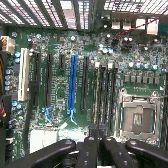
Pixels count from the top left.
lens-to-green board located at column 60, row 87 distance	24.2 centimeters
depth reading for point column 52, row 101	24.3 centimeters
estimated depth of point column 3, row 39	21.5 centimeters
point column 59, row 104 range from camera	24.3 centimeters
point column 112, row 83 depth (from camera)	23.7 centimeters
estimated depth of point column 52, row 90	24.3 centimeters
